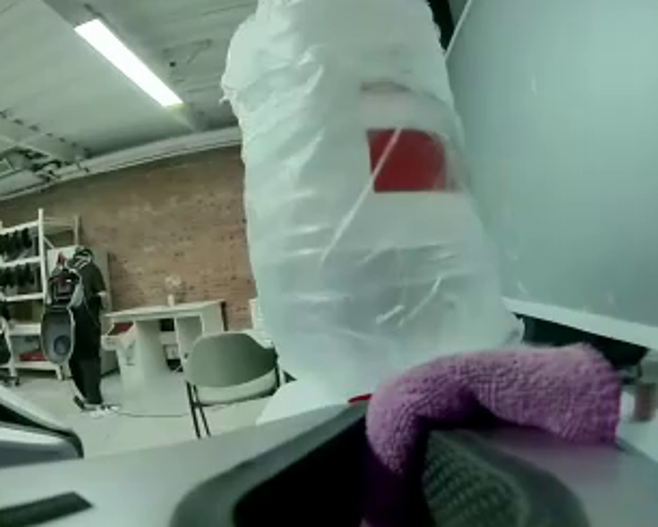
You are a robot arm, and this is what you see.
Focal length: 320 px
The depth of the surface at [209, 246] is 3.7m.
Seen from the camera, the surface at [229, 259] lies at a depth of 3.7m.
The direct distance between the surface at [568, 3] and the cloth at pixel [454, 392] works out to 0.9m.
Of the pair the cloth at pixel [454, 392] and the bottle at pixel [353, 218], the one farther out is the bottle.
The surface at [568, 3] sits 0.5m from the camera.
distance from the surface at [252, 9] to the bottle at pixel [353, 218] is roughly 2.5m
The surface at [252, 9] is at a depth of 2.0m.
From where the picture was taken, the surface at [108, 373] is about 3.5m away.
